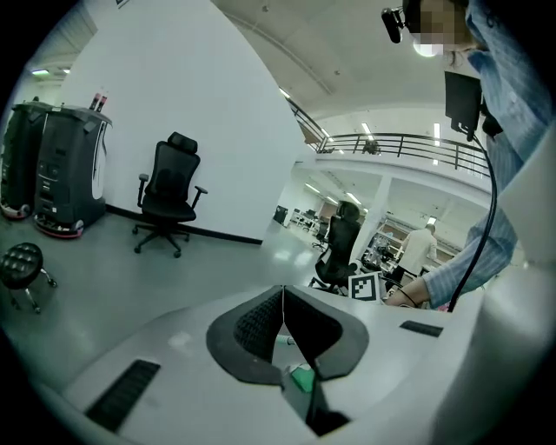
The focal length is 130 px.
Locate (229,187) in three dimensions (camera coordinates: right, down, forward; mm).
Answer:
(-703, -497, 1726)

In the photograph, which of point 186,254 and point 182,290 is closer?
point 182,290

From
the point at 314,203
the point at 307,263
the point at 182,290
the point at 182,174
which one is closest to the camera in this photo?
the point at 182,290

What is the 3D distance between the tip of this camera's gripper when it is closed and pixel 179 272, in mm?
1295

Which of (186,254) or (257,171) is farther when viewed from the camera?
(257,171)

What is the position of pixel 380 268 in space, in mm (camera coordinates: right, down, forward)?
(2136, 963, 2314)

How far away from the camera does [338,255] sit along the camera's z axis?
1233mm

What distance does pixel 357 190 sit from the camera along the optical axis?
192.06 inches

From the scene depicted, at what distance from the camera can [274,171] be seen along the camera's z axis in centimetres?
201.3

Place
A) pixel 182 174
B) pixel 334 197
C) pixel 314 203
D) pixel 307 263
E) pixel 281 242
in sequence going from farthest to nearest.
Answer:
pixel 314 203 > pixel 334 197 > pixel 281 242 > pixel 307 263 > pixel 182 174

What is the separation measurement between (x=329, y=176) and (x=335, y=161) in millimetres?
1082

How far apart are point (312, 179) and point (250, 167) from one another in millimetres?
4477

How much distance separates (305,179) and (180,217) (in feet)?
17.347

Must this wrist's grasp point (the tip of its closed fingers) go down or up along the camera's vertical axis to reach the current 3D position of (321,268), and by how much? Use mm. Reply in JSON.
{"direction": "down", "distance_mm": 447}

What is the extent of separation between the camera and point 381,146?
2.827m

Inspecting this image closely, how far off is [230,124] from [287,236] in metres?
3.176

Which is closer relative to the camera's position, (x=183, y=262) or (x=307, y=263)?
(x=183, y=262)

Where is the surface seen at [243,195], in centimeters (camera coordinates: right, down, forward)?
(-54.4, -41.3, 188.5)

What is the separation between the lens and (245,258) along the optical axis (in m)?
1.729

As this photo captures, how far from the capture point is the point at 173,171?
3.802ft

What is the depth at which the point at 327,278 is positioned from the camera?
121.4 centimetres

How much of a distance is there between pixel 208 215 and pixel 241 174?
2.474 ft

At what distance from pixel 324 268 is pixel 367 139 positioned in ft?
13.296

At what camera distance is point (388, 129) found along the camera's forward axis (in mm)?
4070

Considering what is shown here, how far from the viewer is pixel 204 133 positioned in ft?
4.205

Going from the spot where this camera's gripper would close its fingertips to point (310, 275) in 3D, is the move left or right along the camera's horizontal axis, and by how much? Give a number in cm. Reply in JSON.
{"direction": "right", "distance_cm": 49.9}

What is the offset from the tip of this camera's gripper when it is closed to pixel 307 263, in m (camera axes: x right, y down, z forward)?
(0.544, 0.767, 2.425)
